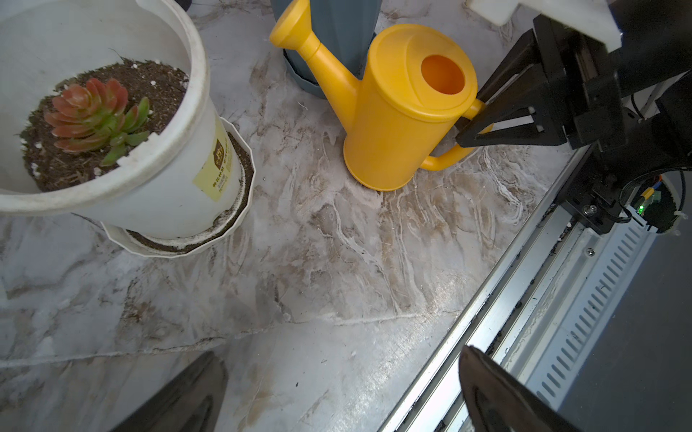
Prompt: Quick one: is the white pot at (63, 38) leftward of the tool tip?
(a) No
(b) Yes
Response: b

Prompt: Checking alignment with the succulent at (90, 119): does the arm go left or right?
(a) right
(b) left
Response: b

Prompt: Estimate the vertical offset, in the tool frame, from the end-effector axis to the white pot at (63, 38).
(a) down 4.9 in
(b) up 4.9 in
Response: b

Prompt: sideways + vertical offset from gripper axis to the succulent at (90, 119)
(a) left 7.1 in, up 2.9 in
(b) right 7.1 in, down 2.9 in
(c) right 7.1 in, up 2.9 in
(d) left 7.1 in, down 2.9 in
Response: a

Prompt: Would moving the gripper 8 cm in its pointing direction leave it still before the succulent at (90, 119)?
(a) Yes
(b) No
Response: a

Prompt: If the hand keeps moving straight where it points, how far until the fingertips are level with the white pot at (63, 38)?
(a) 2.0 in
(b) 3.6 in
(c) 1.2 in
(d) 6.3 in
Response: d

